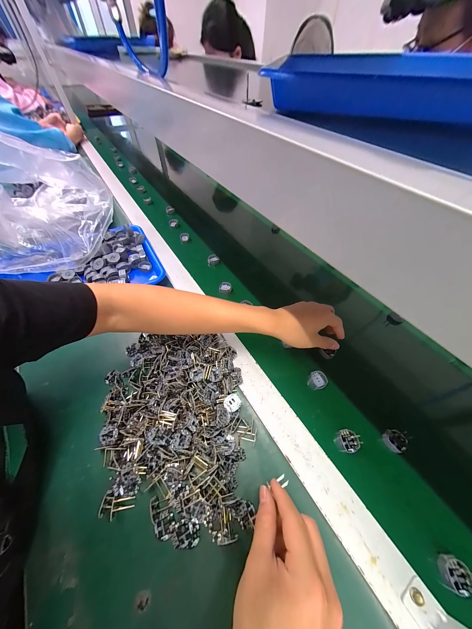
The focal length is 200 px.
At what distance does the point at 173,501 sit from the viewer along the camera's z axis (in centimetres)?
24.8

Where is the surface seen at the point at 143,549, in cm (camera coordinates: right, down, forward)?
(-10.2, 26.1, 22.7)

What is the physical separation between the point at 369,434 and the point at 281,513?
0.207m

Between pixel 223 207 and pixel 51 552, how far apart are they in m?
1.653

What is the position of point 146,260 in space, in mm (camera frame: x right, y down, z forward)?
(-215, -129, 491)

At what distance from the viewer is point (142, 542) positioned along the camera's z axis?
230 mm

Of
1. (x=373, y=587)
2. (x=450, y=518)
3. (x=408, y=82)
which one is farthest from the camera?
(x=450, y=518)

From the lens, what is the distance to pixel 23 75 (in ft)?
4.874

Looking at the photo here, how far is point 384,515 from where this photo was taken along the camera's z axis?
281 mm

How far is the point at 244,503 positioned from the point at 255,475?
0.031 metres

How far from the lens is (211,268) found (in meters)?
0.535

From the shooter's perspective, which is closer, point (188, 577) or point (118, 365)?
point (188, 577)

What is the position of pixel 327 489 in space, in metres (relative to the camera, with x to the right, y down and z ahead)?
(0.117, 0.223, 0.260)

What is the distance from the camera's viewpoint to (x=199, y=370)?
0.322m

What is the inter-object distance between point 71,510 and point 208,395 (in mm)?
202

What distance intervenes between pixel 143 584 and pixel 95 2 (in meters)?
2.503

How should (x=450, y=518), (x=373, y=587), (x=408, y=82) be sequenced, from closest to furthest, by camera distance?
(x=408, y=82)
(x=373, y=587)
(x=450, y=518)

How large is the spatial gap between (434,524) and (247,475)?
0.237 meters

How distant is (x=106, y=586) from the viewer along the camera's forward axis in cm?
21.0

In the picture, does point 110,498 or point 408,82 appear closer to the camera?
point 408,82

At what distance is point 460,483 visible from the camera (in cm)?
59.8

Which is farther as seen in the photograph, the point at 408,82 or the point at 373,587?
the point at 373,587

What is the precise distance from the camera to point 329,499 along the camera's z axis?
254 mm
